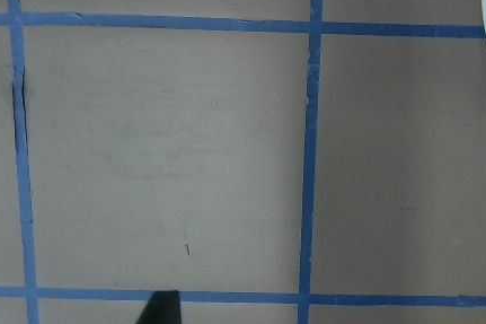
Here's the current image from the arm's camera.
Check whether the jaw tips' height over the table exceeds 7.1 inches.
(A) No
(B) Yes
B
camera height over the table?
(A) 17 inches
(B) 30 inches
A
